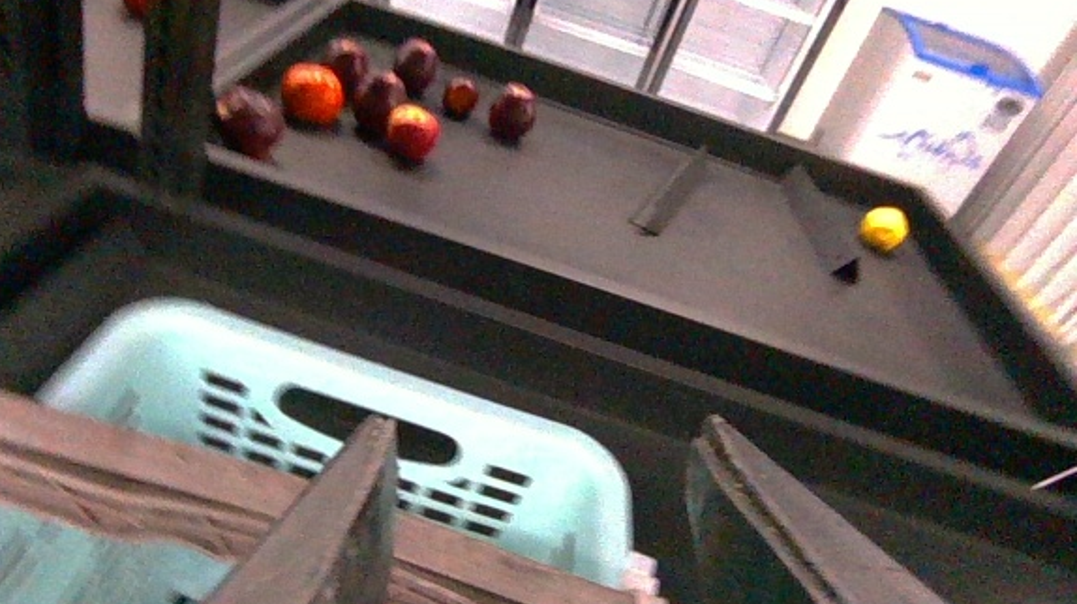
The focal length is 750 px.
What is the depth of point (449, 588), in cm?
19.7
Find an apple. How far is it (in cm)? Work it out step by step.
Location: (511, 113)
Opposite edges: (498, 135), (530, 92)
Size in pixels = √((530 − 498)² + (135 − 92)²) = 54 px
Real size ≈ 8.8 cm
Depth = focal length × real size / size in pixels = 750 × 8.8 / 54 = 122.2 cm
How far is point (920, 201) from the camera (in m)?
1.384
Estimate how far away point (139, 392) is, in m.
0.395
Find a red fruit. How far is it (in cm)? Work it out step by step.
Location: (411, 135)
Opposite edges: (399, 157), (422, 110)
Size in pixels = √((422 − 399)² + (157 − 110)²) = 52 px
Real size ≈ 7.5 cm
Depth = focal length × real size / size in pixels = 750 × 7.5 / 52 = 108.2 cm
